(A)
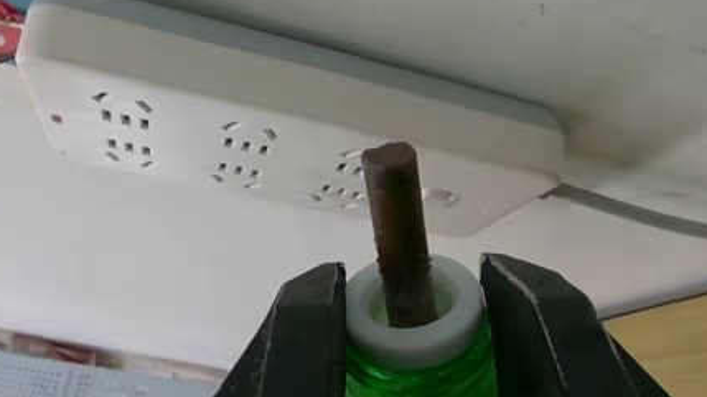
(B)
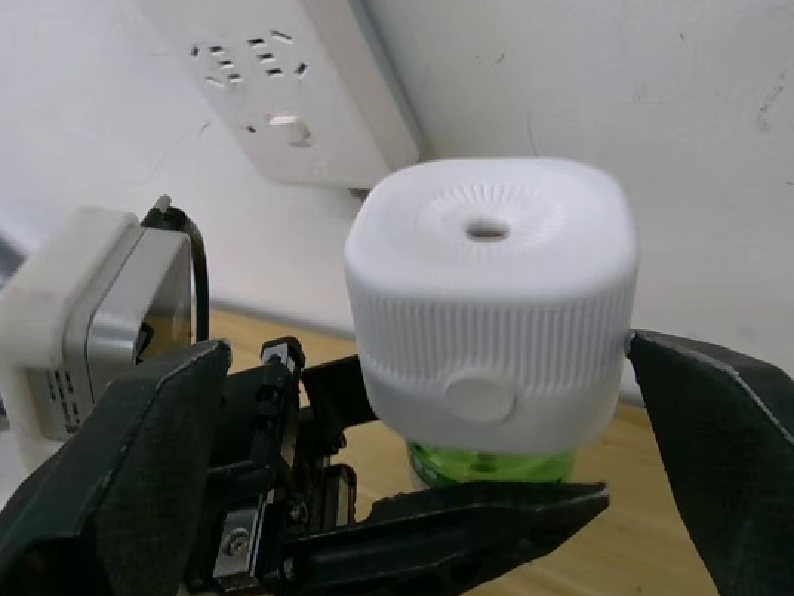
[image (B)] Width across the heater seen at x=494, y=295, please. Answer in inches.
About 1.8 in across.
